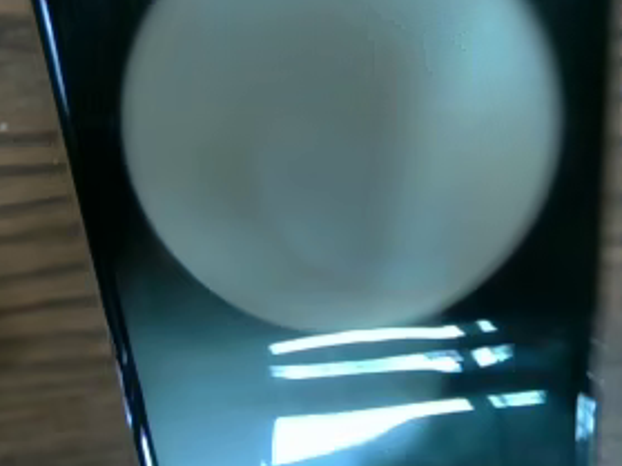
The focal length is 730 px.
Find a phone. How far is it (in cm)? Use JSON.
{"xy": [366, 440], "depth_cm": 11.3}
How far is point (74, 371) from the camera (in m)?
0.115
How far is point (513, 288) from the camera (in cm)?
10.5
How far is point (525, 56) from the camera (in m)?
0.093
